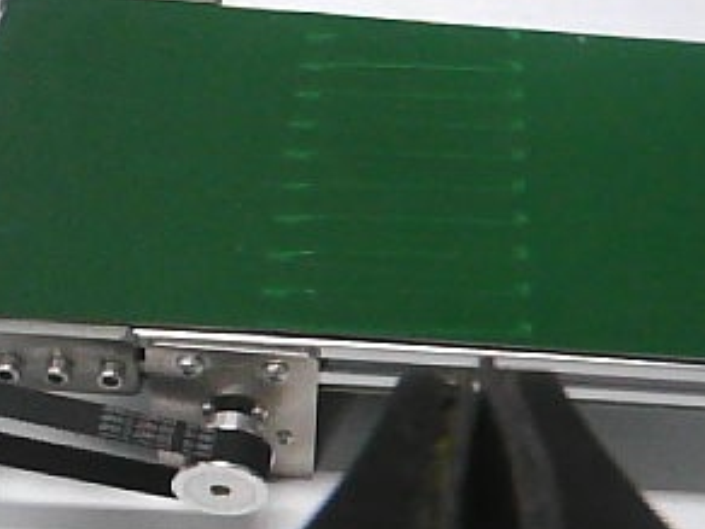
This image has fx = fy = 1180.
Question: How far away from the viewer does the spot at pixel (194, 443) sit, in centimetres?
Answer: About 35.1 cm.

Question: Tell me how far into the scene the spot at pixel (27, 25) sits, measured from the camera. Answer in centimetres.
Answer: 43.2 cm.

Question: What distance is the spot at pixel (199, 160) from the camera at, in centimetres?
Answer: About 39.1 cm from the camera.

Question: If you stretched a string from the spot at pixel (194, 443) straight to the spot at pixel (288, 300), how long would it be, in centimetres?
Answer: Best guess: 4.8 cm.

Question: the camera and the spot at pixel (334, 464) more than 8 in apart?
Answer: Yes

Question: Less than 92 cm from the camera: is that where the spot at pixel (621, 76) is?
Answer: Yes

